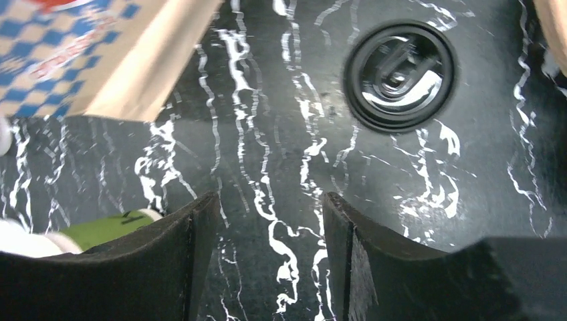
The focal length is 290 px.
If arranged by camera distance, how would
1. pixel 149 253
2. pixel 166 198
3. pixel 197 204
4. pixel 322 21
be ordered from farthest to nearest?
pixel 166 198 > pixel 322 21 > pixel 197 204 > pixel 149 253

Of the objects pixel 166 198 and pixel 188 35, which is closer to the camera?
pixel 188 35

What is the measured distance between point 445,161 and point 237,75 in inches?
8.12

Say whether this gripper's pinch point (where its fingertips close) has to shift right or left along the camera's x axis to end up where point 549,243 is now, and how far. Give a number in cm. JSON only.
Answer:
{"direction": "right", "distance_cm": 3.9}

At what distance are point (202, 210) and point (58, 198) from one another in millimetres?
354

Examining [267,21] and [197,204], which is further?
[267,21]

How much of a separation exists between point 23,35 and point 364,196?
0.858ft

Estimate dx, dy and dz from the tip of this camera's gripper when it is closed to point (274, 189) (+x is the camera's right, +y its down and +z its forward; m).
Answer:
(-0.002, 0.008, 0.140)

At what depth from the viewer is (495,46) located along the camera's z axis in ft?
0.746

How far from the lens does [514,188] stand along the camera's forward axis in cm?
23.5

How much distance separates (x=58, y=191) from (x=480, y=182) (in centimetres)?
46.9

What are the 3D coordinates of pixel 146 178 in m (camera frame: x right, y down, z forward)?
(-0.157, 0.017, 0.328)

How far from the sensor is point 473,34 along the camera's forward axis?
23.0 cm

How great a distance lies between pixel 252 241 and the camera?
30.2cm

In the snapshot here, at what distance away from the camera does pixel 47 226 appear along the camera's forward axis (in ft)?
1.237

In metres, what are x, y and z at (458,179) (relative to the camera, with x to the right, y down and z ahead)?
(0.148, 0.014, 0.245)

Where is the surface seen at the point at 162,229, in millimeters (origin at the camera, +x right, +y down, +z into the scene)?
(-39, 21, 93)

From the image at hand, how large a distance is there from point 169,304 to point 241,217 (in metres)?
0.216

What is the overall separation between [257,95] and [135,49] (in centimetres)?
11.0

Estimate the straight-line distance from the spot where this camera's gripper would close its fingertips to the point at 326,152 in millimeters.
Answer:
134

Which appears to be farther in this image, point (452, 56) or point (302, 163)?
point (302, 163)

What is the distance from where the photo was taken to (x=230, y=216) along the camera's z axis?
305 mm

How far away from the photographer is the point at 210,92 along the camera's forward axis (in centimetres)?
29.5

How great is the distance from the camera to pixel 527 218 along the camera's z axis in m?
0.234

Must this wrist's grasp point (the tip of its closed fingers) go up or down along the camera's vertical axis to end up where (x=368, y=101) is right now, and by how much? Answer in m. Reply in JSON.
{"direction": "up", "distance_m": 0.069}

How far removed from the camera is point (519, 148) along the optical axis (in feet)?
0.756

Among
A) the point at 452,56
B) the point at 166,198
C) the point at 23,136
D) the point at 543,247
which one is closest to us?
the point at 543,247
